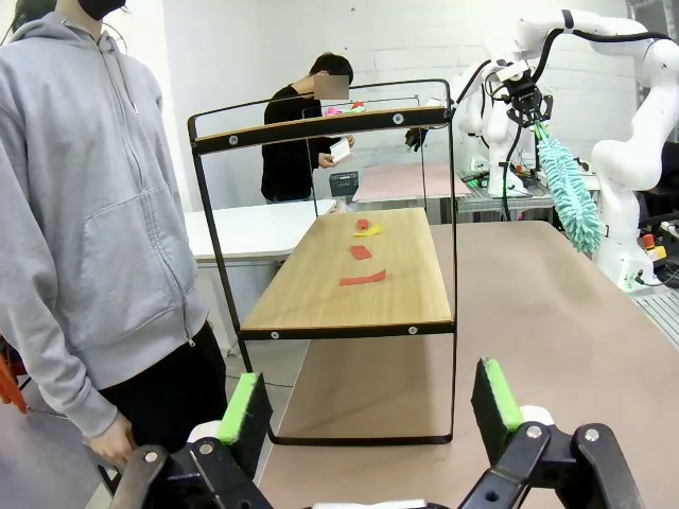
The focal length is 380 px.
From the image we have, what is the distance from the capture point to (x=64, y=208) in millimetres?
388

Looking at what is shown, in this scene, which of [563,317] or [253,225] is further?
[253,225]

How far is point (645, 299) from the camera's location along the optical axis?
30.01 inches

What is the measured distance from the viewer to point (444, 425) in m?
0.41

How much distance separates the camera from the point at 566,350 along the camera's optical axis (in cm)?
49.2

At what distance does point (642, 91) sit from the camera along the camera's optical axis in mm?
2515

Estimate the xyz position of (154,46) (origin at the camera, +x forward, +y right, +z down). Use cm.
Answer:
(148.0, -94.7, -111.8)

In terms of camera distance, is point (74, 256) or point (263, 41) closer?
point (74, 256)

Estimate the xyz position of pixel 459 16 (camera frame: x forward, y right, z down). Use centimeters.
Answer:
(268.7, 96.8, -222.0)

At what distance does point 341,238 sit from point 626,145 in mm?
756

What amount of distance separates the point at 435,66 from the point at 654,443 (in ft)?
10.81

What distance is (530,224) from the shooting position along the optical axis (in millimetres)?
1003

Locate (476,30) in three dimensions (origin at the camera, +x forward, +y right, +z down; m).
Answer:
(2.719, 1.118, -2.108)

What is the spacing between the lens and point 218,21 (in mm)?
2010

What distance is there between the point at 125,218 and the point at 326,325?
1.095 feet

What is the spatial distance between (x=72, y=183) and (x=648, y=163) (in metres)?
1.10

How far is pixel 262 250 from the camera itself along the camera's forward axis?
107.6 centimetres

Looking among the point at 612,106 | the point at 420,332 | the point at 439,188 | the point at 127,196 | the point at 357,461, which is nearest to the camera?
the point at 420,332

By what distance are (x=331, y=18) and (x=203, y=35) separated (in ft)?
4.78

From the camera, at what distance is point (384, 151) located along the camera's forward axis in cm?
330.1

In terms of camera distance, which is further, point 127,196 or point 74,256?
point 127,196

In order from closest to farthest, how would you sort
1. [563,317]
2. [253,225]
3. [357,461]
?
1. [357,461]
2. [563,317]
3. [253,225]

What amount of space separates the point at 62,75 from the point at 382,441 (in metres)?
0.60
